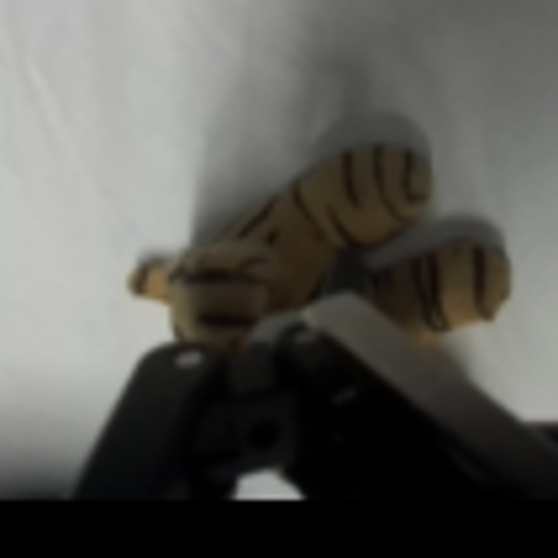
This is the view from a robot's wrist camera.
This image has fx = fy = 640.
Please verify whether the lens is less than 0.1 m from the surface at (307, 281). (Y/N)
N
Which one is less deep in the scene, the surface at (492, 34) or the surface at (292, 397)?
The surface at (292, 397)
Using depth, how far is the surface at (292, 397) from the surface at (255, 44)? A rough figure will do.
0.13 m
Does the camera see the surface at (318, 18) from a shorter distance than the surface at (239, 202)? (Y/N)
Y
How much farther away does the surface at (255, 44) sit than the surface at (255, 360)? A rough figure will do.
0.08 m
